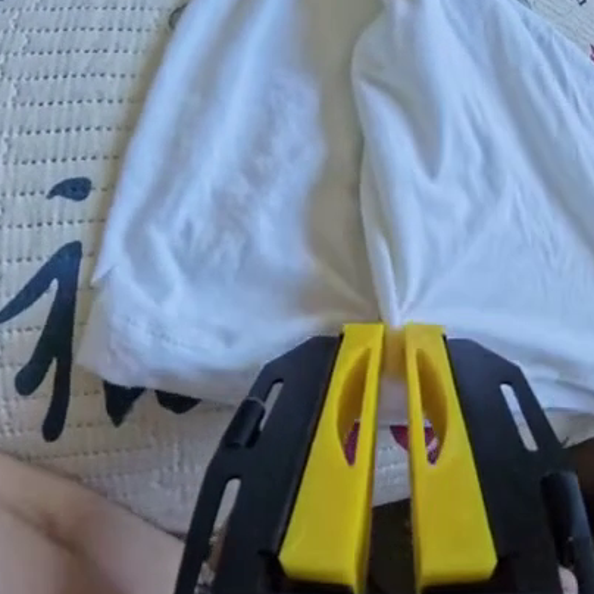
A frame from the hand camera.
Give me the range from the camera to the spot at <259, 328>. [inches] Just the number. 8.6
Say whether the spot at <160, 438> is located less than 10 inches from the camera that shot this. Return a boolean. True
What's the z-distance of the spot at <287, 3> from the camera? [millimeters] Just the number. 248
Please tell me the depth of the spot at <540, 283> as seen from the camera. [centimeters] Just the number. 28.6
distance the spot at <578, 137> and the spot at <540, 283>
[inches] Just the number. 6.2
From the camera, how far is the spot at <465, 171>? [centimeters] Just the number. 26.4
